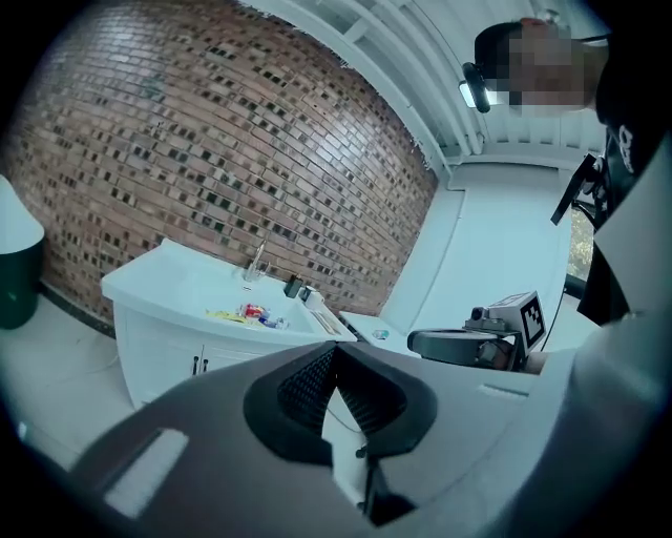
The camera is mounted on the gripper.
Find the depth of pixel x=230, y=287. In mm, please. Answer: Somewhere near 717 mm.
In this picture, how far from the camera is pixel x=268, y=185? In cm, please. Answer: I'd say 79.0 cm.
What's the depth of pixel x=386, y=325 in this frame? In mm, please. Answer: Roughly 1497 mm.
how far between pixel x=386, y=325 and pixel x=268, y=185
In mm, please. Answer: It's about 1539 mm.
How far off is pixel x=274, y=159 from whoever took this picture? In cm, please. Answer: 75.6 cm.
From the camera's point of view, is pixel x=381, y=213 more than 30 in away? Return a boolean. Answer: true
